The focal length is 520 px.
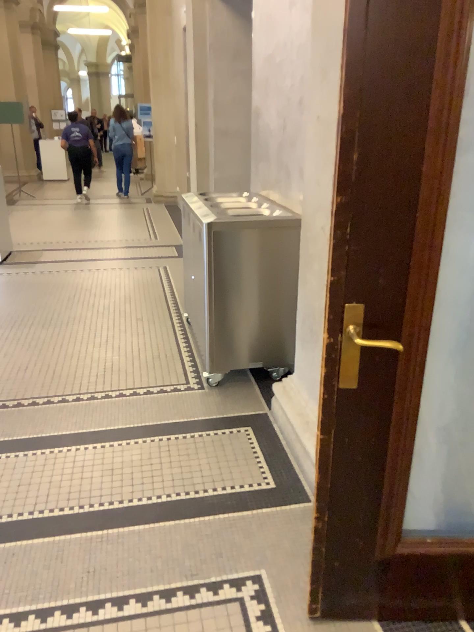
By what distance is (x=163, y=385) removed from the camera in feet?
10.4

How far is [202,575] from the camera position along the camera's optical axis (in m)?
1.85

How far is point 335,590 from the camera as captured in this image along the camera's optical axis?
5.39ft

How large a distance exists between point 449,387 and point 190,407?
1589mm

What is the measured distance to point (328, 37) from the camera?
1958mm

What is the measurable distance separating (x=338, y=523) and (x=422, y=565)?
1.04ft

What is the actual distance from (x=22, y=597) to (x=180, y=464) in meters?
0.87

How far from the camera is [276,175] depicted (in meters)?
3.32

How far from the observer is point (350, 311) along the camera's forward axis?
4.23 feet

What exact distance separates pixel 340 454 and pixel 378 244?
23.5 inches

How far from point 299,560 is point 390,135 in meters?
1.49

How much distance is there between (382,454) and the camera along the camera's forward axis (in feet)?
4.80

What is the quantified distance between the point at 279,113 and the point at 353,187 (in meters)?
2.23

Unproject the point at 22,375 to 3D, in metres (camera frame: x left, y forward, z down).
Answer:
(1.35, 3.28, 0.38)

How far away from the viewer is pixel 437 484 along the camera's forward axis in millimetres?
1786

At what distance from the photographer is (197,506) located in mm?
2188

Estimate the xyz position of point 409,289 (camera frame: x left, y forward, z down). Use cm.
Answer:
(-42, 128, -6)

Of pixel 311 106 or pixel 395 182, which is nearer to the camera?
pixel 395 182

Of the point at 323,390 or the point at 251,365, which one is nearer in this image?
the point at 323,390

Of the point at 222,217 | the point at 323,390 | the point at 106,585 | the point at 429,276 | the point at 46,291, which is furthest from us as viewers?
the point at 46,291

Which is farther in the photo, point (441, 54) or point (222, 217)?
point (222, 217)

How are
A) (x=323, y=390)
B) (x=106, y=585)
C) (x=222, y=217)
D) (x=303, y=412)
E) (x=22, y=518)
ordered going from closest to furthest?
(x=323, y=390) → (x=106, y=585) → (x=22, y=518) → (x=303, y=412) → (x=222, y=217)

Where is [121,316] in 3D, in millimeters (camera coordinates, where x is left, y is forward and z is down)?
(952, 4258, 15)
